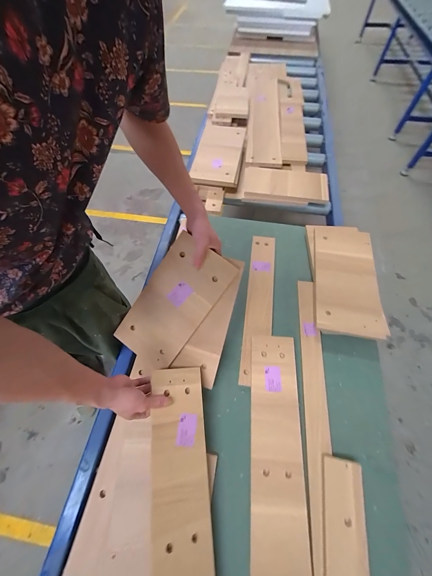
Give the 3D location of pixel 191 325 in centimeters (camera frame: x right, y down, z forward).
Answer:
(-6.1, 9.2, 57.4)

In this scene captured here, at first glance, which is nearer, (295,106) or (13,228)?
(13,228)

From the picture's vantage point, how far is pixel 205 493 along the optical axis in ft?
1.553

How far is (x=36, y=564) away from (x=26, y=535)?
180 millimetres

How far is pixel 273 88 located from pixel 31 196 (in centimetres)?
160.7

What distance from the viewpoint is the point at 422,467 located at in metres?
1.018

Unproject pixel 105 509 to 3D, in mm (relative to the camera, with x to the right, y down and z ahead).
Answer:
(-232, 464, 490)

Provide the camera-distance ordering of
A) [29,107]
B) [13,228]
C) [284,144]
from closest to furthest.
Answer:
[29,107] → [13,228] → [284,144]

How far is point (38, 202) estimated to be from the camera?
22.5cm

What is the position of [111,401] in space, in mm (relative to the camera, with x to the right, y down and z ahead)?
(-188, 203, 419)

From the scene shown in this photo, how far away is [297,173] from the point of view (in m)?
1.004

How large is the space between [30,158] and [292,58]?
2.200m

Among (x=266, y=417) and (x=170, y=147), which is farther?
(x=266, y=417)

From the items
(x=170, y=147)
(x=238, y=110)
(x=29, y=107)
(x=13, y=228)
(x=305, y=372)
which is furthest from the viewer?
(x=238, y=110)

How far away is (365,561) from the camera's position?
448mm

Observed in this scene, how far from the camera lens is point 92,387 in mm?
392

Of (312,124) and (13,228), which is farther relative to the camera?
(312,124)

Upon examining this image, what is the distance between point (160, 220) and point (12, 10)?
1.602m

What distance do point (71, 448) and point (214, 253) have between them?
114.7cm

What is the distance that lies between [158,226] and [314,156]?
42.24 inches

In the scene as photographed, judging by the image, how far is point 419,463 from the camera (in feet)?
3.357

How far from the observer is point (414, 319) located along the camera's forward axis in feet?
4.400

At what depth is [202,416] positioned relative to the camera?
0.524 meters
